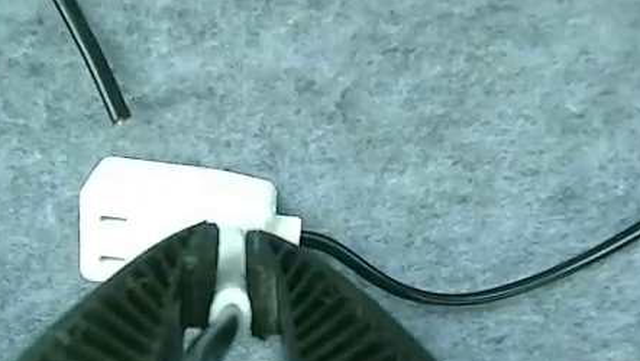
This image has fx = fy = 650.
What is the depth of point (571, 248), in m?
0.179
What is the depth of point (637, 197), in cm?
17.3
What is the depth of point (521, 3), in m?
0.156
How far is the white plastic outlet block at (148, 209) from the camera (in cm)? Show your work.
Real span ≈ 5.1 cm
Endpoints: (79, 223), (273, 186)
Apparent span = √((273 - 79)² + (223 - 186)²) = 197 px
Depth = focal length × real span / apparent span = 650 × 5.1 / 197 = 16.8 cm
